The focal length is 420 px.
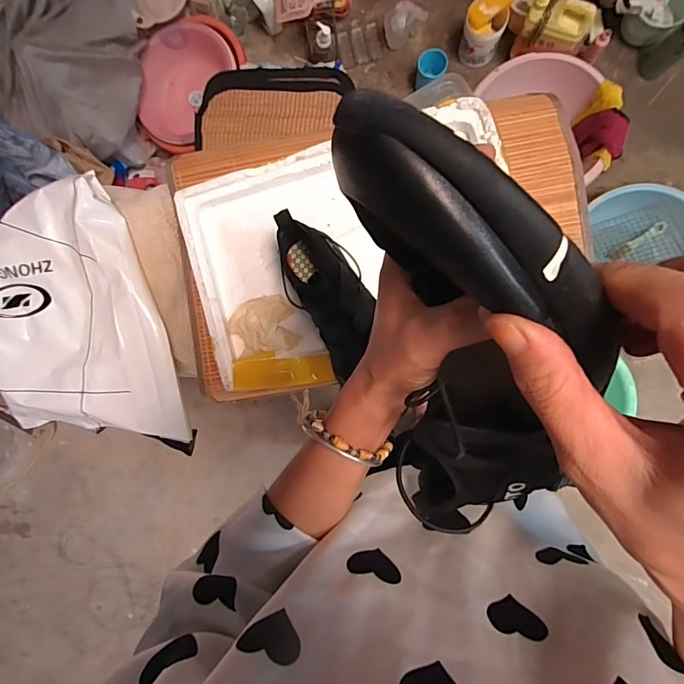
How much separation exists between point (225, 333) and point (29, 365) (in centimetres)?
33.1

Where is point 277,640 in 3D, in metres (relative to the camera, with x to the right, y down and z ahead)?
(-0.035, 0.154, 0.215)

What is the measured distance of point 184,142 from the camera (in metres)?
1.187

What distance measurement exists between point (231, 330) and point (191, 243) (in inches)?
5.39

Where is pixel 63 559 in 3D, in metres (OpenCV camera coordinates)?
(-1.003, 0.779, 1.431)

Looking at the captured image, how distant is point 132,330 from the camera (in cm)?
60.7

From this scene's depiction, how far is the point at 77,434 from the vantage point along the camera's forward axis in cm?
137.7

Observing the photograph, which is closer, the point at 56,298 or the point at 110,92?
the point at 56,298

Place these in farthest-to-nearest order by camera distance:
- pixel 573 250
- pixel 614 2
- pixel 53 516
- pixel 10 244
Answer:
pixel 53 516, pixel 614 2, pixel 10 244, pixel 573 250

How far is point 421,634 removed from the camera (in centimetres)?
22.4

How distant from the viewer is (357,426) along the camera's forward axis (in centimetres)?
26.0

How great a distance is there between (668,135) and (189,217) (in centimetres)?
139.2

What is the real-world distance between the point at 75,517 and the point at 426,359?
1.638 m

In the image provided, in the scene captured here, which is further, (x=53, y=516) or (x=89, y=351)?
(x=53, y=516)

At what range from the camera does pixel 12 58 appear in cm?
101.9

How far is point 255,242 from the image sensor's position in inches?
24.84

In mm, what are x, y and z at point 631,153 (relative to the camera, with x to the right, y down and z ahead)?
(824, -540, 1300)

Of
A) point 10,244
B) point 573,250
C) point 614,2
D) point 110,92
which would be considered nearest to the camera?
point 573,250

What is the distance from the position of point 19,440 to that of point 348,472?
5.158 feet

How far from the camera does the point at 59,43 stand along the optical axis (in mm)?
1018

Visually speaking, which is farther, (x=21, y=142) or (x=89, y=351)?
(x=21, y=142)

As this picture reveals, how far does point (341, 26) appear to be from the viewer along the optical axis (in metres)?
1.316

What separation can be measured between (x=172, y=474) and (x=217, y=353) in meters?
0.996
